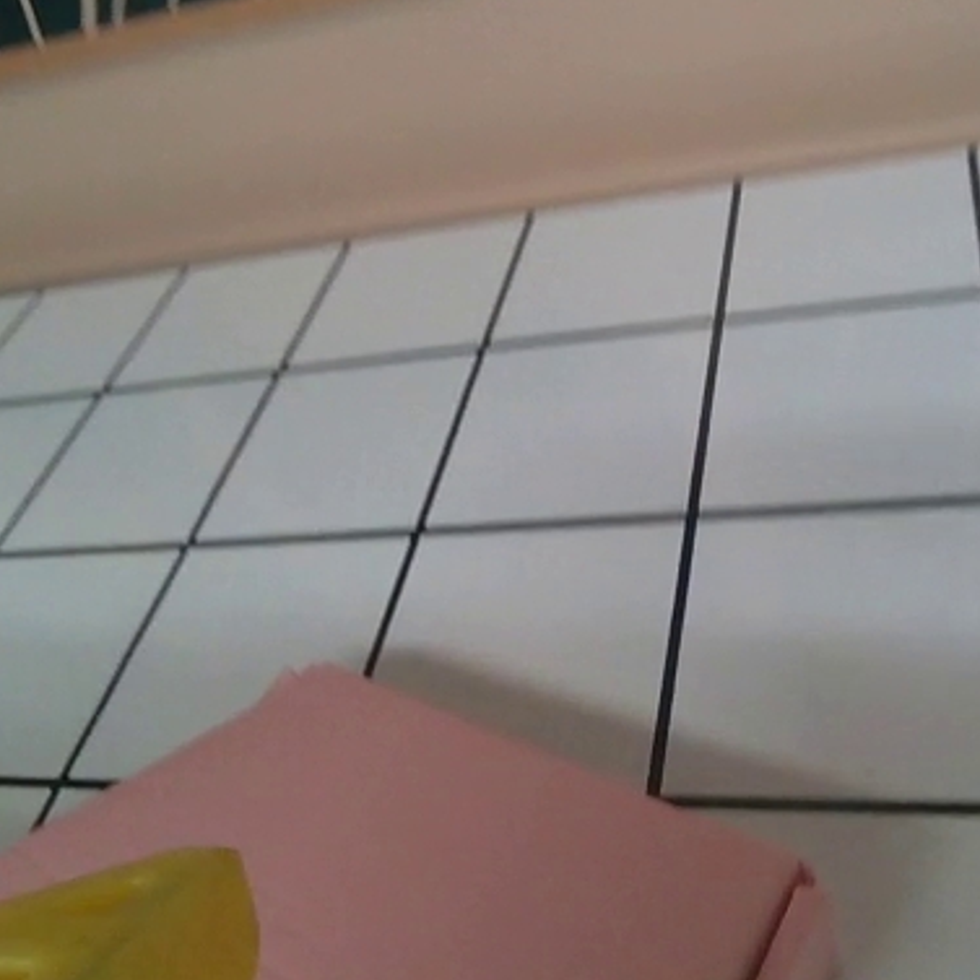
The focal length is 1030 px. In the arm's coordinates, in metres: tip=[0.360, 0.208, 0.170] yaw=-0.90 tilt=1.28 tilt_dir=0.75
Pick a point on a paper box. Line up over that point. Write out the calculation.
Paper box: at (515, 942)
Spot straight below the gripper: below the image
Offset right in the image ≈ -0.048 m
Offset up in the image ≈ 0.041 m
Image right, in the arm's axes = (cos(yaw), sin(yaw)) = (cos(-0.90), sin(-0.90)) = (0.622, -0.783)
Image up, in the arm's axes = (-sin(yaw), cos(yaw)) = (0.783, 0.622)
Move = offset right × image right + offset up × image up = -0.048 × (0.622, -0.783) + 0.041 × (0.783, 0.622) = (0.002, 0.063) m
New position = tip + move = (0.360, 0.208) + (0.002, 0.063) = (0.362, 0.271) m
Distance to move = √(0.002² + 0.063²) = 0.063 m
Lined up already (within 0.02 m)? 0.063 ≥ 0.02, so no
